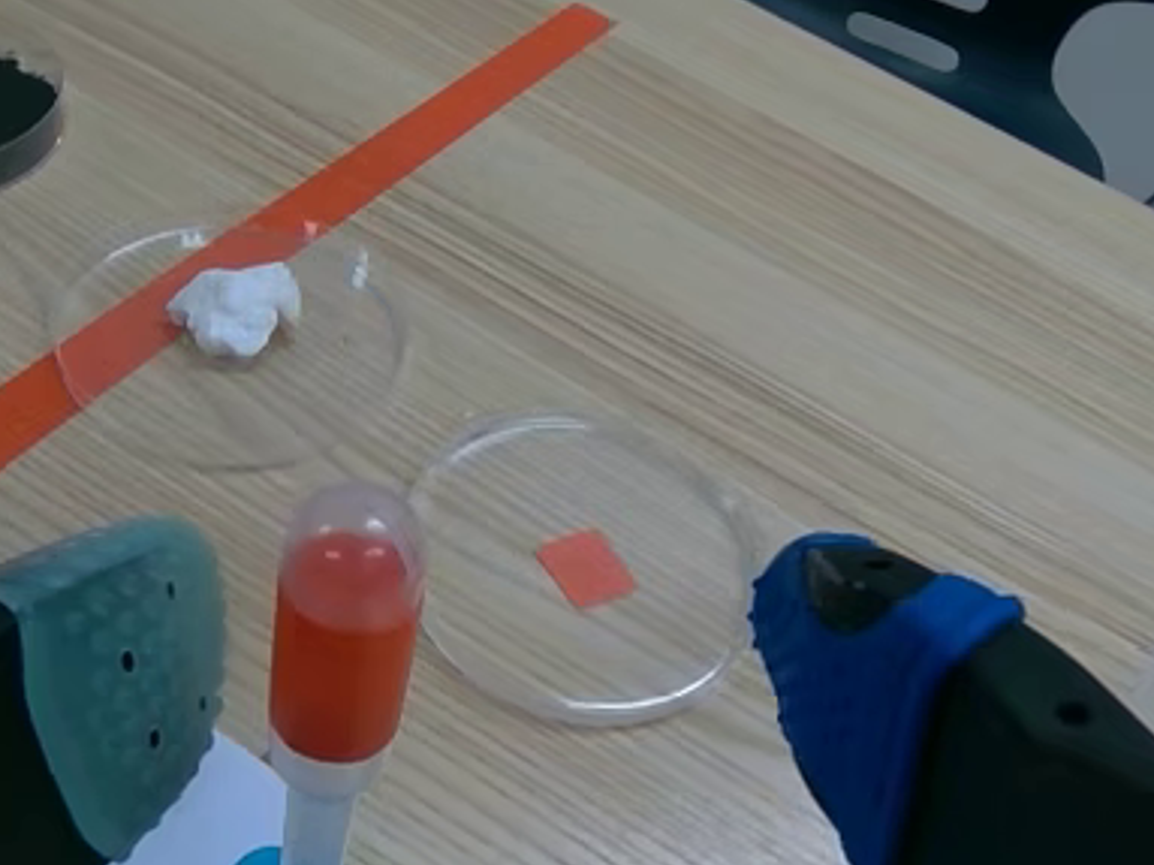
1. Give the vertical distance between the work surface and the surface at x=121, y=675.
0.134 m
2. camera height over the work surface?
0.240 m
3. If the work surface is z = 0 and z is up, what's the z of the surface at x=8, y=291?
0.000 m
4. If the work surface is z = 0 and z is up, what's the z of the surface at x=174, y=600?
0.134 m
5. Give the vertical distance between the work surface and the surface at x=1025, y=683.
0.168 m
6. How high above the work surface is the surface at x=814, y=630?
0.151 m
